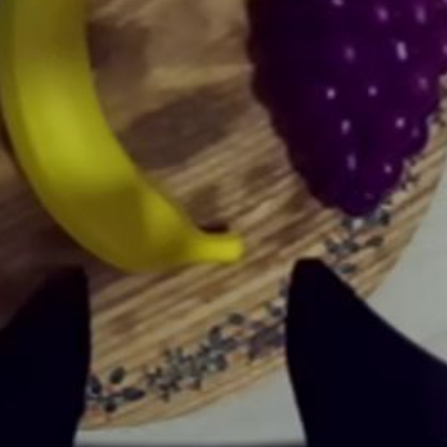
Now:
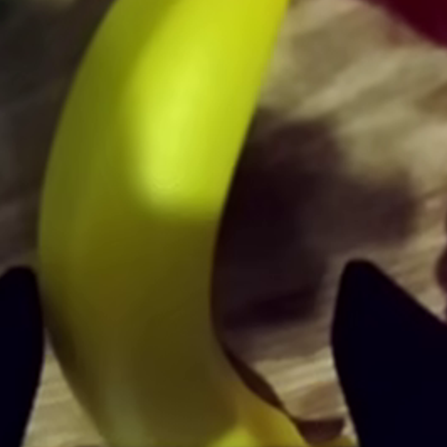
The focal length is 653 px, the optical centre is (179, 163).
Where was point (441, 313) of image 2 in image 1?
[266, 125]
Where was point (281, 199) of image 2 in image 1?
[134, 45]
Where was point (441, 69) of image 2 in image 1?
out of view
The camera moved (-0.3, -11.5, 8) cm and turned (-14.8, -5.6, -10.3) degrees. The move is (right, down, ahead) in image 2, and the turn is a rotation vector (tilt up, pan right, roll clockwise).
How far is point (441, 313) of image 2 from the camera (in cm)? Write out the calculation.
Match in image 1: (266, 125)
Lens distortion: too large to triangulate
Depth ≈ 16.8 cm
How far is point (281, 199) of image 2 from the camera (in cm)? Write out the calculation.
Match in image 1: (134, 45)
Lens distortion: small
Without the rotation = (134, 45) rotated by (14.8, 5.6, 10.3) degrees = (237, -142)
Parallax in y = -142 - 199 = -341 px
Pixels from centre = -142 - 163 = -305 px
Depth = (focal length · move down - pixels from centre · move ahead) / parallax = (653 · (-11.5) - (-305) · 8) / (-341) = (-7509.5 - (-2440)) / (-341) = -5069.5 / (-341) = 14.9 cm
